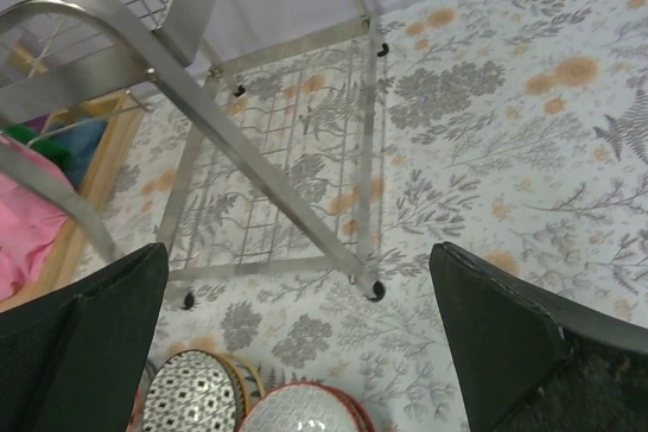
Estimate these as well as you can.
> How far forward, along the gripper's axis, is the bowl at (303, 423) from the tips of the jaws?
0.6in
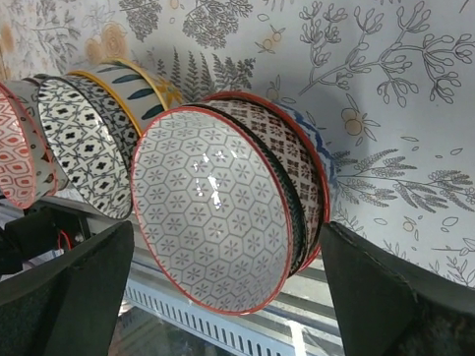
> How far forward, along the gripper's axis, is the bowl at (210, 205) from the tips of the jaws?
2.2in
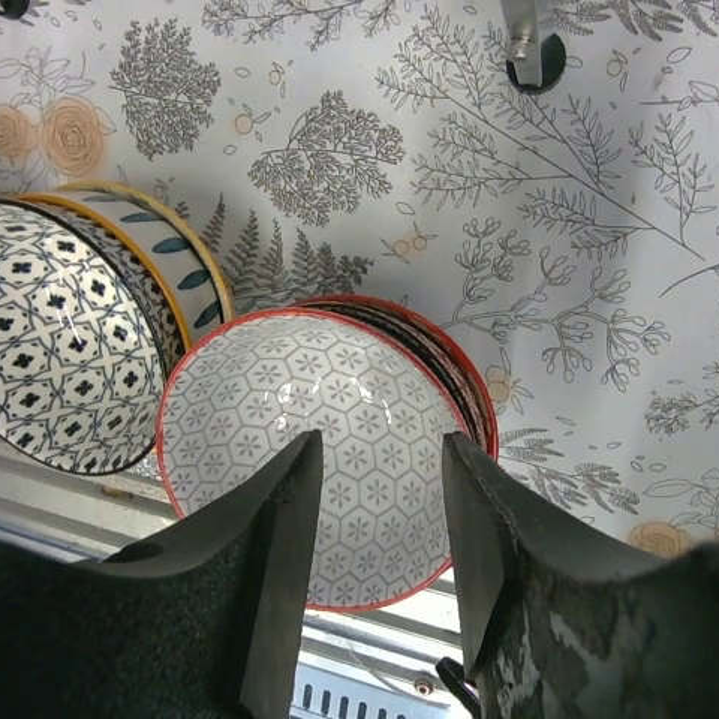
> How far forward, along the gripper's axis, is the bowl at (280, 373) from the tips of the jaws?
2.8in
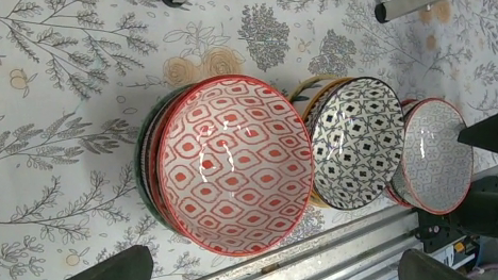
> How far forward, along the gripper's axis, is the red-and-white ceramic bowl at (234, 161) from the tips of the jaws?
5.4in
